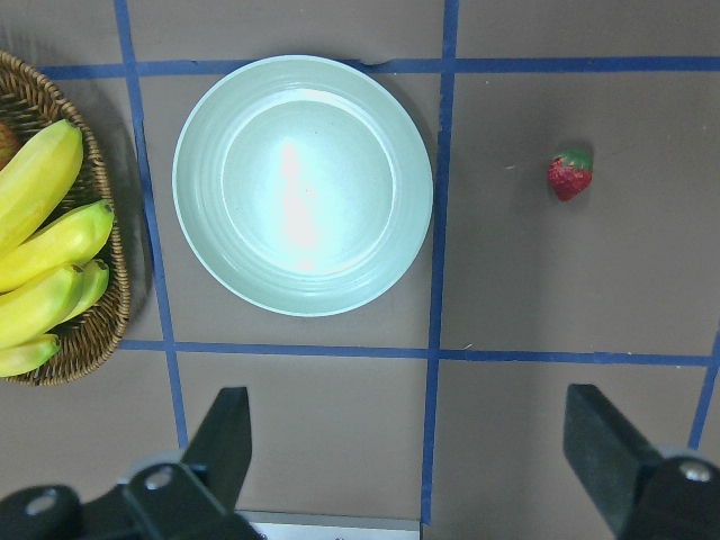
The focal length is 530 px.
1. How much more forward travel do the fingers need to be level with the small red strawberry near (570, 168)? Answer in a sentence.
The gripper's remaining advance to be level with the small red strawberry near (570, 168) is 236 millimetres.
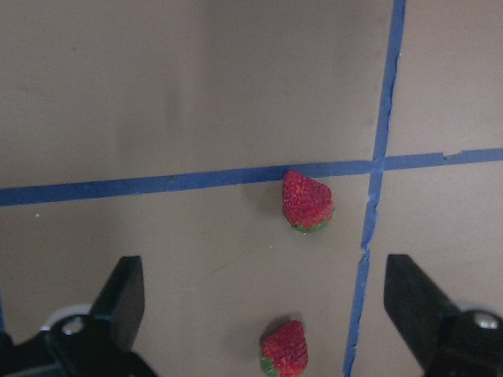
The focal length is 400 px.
2. How much more forward travel do the fingers need to be level with the small red strawberry near (285, 347)? Answer in a sentence.
The gripper's remaining advance to be level with the small red strawberry near (285, 347) is 90 millimetres.
